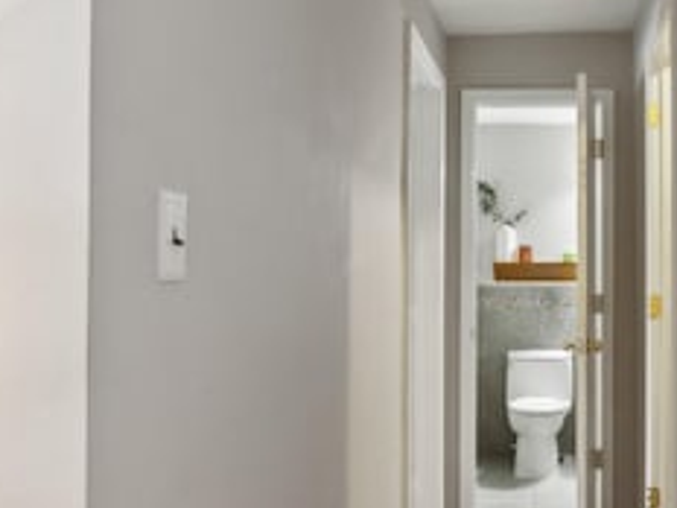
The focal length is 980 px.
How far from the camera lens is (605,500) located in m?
4.49

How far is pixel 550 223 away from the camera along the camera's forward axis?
22.5 ft

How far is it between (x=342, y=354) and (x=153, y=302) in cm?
120

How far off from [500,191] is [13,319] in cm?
588

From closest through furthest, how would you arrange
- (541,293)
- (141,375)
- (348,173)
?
(141,375) < (348,173) < (541,293)

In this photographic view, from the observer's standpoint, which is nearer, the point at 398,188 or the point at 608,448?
the point at 398,188

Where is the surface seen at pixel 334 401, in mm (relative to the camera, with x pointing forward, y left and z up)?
(2517, 1, -373)

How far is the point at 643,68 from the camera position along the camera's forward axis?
4171 mm

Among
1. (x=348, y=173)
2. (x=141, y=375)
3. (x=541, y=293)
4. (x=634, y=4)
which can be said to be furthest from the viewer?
(x=541, y=293)

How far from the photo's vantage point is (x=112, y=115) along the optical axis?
4.43ft

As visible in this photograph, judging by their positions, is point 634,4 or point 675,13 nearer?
point 675,13

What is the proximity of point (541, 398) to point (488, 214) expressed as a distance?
1.58 m

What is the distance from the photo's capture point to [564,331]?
656 cm

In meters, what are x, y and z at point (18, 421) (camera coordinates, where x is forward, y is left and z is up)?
(1.30, 0.38, -0.21)

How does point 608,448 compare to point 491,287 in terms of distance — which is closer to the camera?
point 608,448

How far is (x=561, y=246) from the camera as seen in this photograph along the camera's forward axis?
6812 mm

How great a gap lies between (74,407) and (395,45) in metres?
2.37

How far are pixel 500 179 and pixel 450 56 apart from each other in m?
2.23

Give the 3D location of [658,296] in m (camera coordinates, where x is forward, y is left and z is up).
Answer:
(3.81, -1.29, -0.17)

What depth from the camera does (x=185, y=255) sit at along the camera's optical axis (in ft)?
5.09

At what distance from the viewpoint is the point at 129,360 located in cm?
138

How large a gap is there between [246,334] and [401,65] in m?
1.89

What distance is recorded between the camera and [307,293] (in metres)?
2.26
